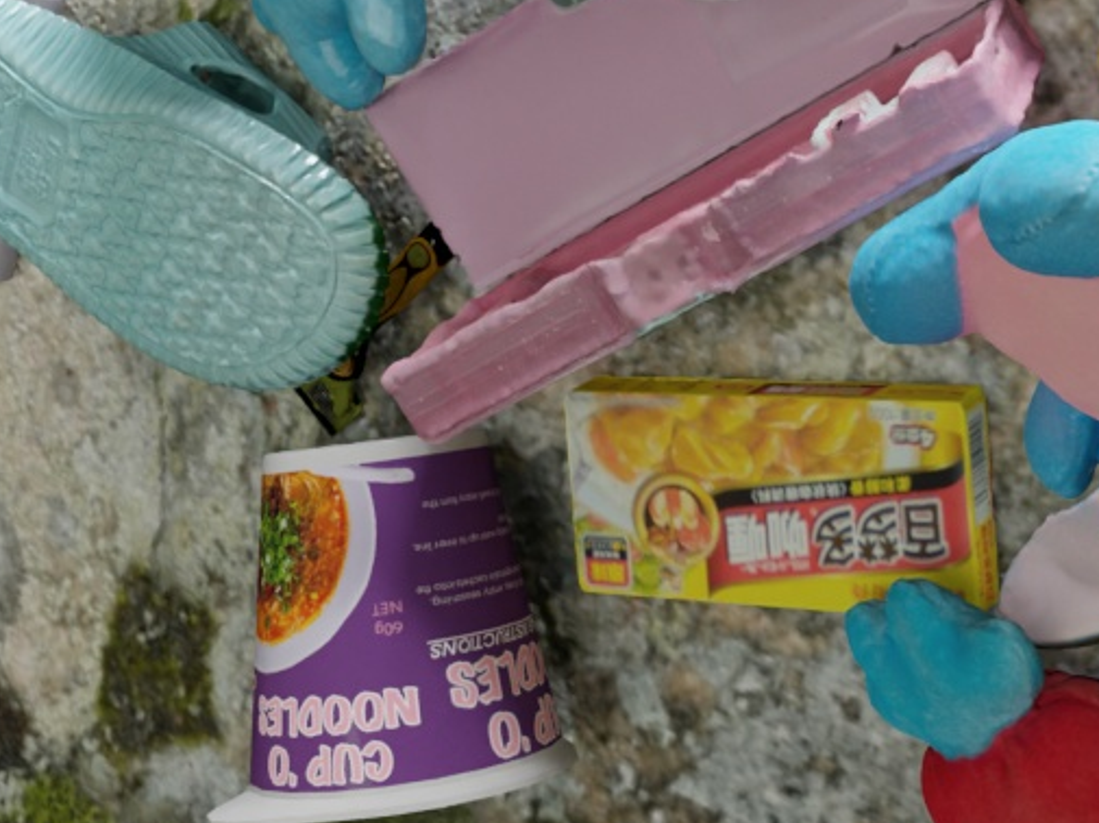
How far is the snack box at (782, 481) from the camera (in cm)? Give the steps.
Edge pixels: (568, 489), (992, 500)
Actual size ~ 14.8 cm
Apparent size = sqrt((992 - 568)**2 + (500 - 489)**2) = 424 px
Focal length ~ 2000 px
Distance from the camera = focal length * actual size / apparent size = 2000 * 14.8 / 424 = 69.8 cm
